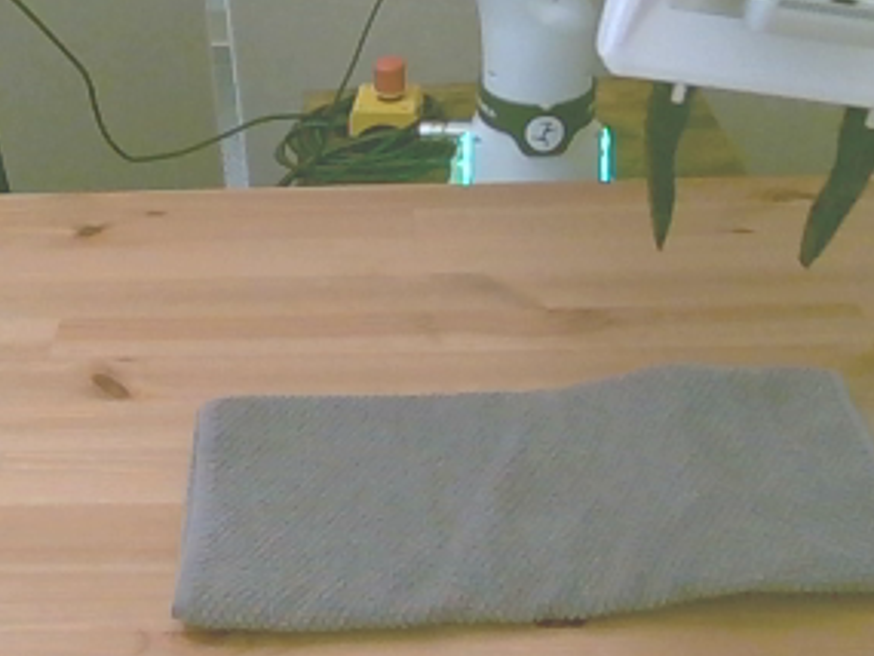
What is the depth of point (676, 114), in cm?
65.6
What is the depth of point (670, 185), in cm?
67.3
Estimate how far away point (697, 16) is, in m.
0.627
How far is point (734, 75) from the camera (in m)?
0.638
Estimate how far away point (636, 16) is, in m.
0.628
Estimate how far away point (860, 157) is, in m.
0.659
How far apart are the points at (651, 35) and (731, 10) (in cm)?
4.2
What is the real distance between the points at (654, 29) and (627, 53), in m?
0.019
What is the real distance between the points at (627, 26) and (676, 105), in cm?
5.6
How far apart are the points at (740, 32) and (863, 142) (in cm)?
9.8
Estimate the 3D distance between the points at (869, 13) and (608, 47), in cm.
13.5
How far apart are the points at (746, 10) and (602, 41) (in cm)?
7.6
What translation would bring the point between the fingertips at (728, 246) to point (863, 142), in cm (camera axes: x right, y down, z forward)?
6.1, -5.6, -4.2
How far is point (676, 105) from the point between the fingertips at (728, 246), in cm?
9.7
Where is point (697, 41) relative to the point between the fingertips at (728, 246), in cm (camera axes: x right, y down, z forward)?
-3.7, -10.7, -6.6
